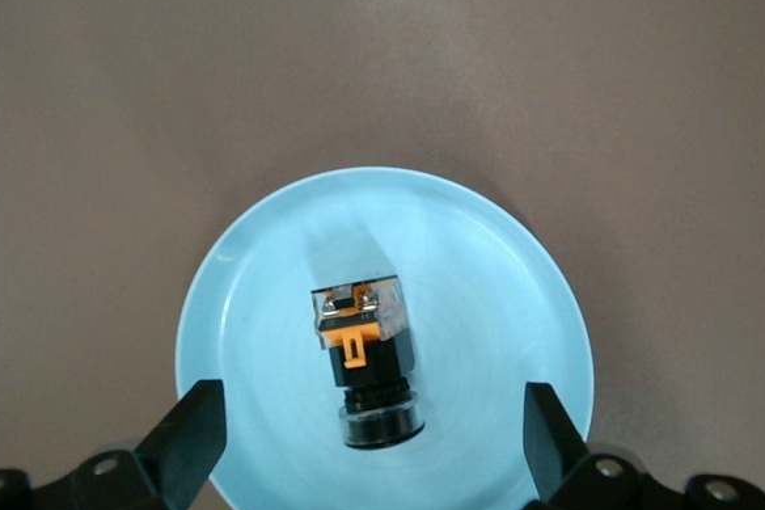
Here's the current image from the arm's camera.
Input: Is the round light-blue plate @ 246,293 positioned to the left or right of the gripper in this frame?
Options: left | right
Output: left
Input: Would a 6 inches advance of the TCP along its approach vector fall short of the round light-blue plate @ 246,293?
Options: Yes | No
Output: No
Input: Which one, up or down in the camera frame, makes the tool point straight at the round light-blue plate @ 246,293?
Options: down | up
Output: up
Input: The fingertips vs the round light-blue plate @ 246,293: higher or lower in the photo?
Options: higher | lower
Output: lower
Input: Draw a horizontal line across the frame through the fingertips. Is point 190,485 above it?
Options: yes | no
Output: no
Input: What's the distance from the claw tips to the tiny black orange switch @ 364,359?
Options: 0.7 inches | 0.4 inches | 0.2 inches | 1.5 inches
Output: 1.5 inches
